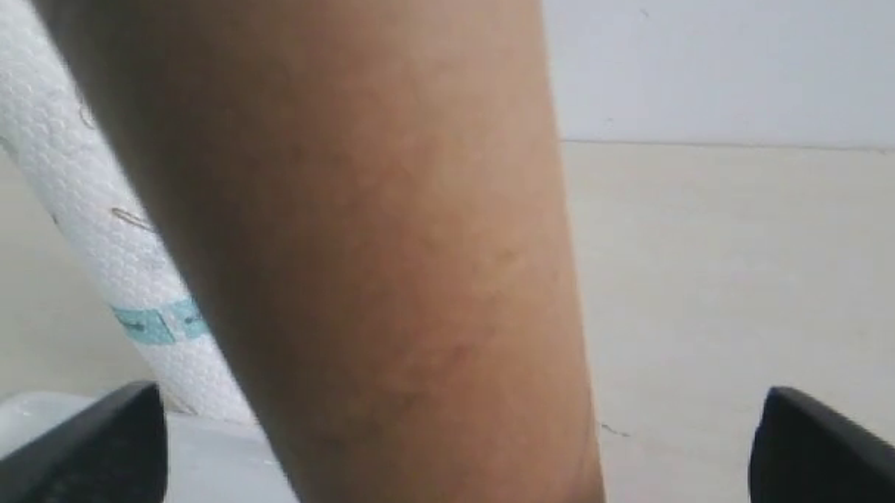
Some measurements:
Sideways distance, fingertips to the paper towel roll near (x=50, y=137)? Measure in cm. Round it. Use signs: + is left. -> +15
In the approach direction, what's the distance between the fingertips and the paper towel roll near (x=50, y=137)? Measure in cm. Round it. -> 17
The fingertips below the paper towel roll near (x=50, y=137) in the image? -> yes
